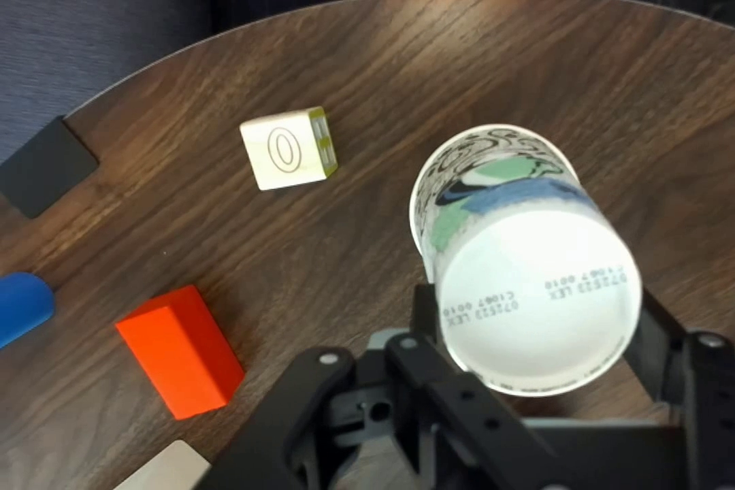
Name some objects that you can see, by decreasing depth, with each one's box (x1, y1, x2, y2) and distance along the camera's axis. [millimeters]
blue block: [0, 273, 54, 348]; 253 mm
black block: [0, 116, 97, 218]; 243 mm
orange block: [116, 286, 244, 419]; 242 mm
white block: [240, 107, 338, 191]; 214 mm

